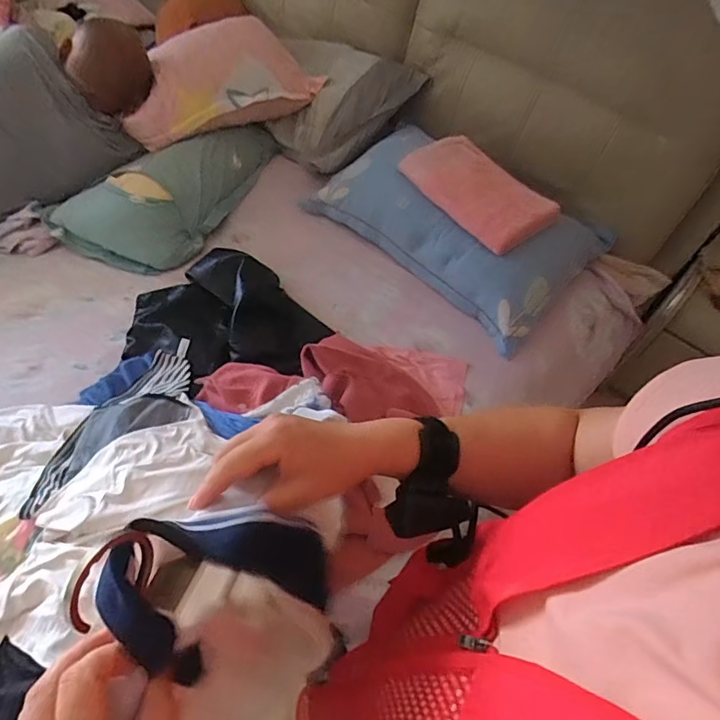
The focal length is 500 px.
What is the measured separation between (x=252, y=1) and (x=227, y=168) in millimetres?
793

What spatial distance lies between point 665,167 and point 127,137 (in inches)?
58.13

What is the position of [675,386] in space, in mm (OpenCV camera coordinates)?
(238, 20, 377)

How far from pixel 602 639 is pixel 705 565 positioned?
0.187 feet

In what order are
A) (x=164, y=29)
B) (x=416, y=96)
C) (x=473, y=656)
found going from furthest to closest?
(x=164, y=29) → (x=416, y=96) → (x=473, y=656)

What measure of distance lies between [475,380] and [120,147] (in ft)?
3.728

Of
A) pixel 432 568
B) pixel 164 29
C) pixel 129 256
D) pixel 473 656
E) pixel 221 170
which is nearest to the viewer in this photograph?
pixel 473 656

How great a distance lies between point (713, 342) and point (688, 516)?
63.65 inches

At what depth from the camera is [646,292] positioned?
1.424 m

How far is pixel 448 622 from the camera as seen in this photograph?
14.75 inches

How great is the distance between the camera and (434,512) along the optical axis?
1.370 ft

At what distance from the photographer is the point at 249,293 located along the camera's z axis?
115.0cm

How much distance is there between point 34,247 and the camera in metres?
1.277

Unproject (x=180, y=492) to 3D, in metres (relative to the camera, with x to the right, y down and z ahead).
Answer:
(-0.298, 0.219, 0.826)

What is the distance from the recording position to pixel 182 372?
1.052 m

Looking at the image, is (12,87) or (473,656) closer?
(473,656)

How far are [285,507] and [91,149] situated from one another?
53.08 inches

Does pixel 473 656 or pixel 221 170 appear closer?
pixel 473 656

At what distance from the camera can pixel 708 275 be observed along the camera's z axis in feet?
4.717

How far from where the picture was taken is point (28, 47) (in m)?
1.233

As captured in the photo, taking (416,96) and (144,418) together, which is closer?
(144,418)

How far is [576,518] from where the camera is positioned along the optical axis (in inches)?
11.78

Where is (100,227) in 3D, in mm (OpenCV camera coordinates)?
(-658, -337, 1265)
